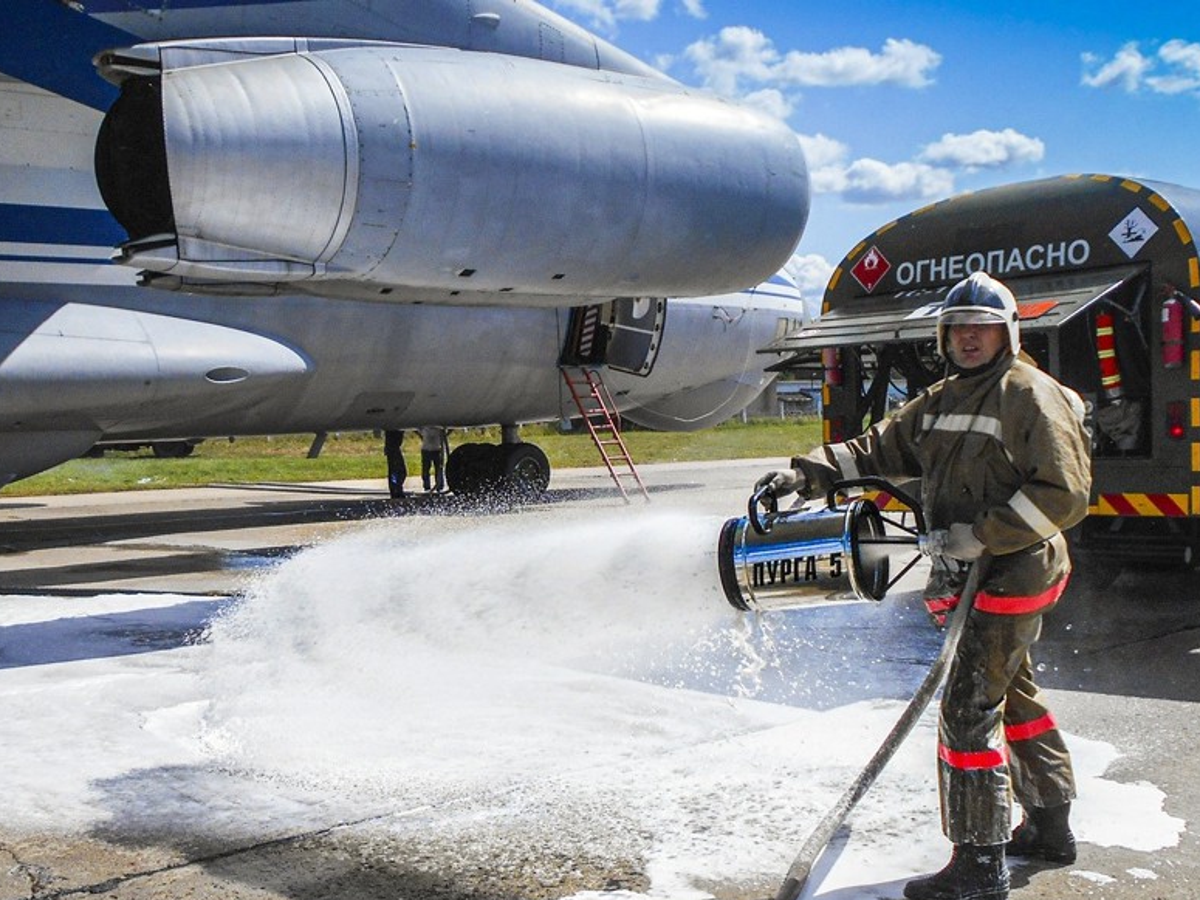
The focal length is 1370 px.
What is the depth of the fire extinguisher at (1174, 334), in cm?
790.2
